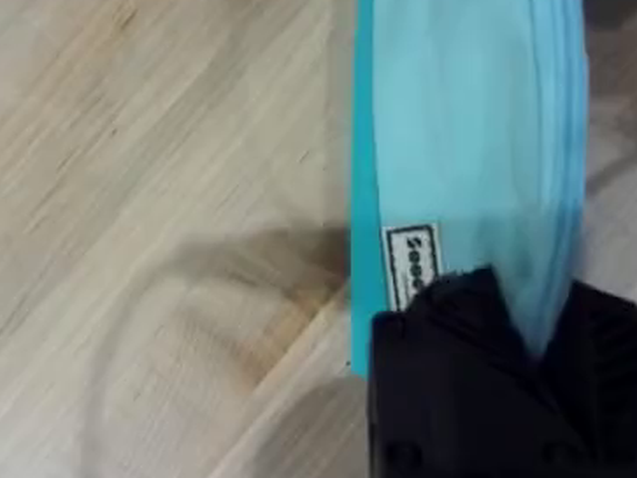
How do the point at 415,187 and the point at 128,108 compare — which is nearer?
the point at 415,187

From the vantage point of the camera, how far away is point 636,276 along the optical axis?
25.6 cm

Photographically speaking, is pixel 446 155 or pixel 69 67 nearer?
pixel 446 155

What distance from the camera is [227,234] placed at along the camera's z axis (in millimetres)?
271

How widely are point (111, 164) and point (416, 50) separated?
14.5 centimetres

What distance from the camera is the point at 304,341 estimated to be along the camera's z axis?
0.264 meters

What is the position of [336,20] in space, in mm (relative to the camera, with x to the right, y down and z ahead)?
(8, -95, 278)

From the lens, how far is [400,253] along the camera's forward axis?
0.674 ft

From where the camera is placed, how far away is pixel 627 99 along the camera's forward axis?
0.264 metres

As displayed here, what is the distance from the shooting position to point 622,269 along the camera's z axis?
25.7 cm

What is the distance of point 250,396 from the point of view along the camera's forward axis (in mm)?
263

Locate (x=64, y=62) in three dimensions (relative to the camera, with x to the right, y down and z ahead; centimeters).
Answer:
(-11.0, -7.7, 28.5)

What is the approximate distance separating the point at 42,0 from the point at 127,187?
0.303 ft

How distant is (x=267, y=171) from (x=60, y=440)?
0.139 m

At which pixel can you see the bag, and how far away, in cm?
[462, 111], 19.0 cm

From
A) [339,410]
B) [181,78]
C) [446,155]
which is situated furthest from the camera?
[181,78]

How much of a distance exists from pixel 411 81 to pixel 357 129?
0.064m

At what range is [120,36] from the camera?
28.5 cm
